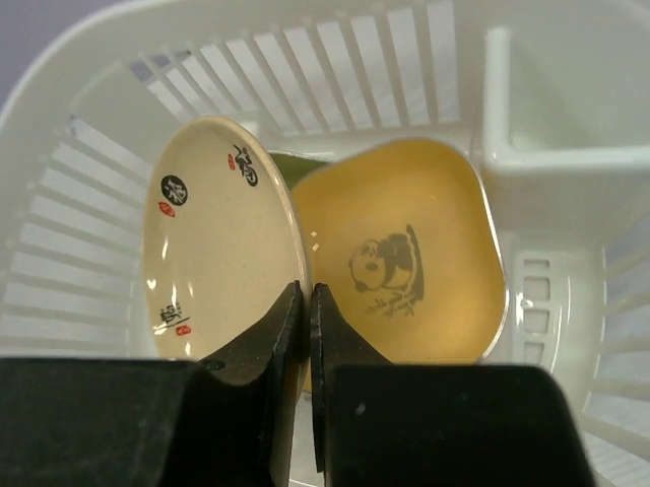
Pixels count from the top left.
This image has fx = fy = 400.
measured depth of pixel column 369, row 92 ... 281 millimeters
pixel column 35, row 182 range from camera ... 285 millimeters
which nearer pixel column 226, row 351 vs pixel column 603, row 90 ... pixel column 226, row 351
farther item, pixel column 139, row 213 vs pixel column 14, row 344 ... pixel column 139, row 213
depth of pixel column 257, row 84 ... 295 millimeters
